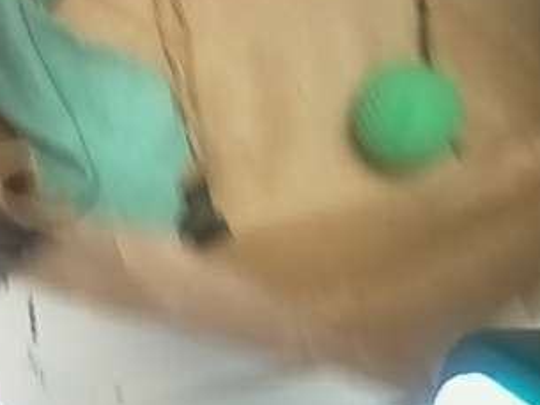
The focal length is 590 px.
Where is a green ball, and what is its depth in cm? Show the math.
Location: (409, 106)
Edge pixels: (353, 116), (461, 116)
Size in the image = 461 − 353 = 108 px
Real size ≈ 4.3 cm
Depth = focal length × real size / size in the image = 590 × 4.3 / 108 = 23.5 cm
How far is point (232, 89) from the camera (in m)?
0.239
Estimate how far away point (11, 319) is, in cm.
23.5
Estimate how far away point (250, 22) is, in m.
0.238
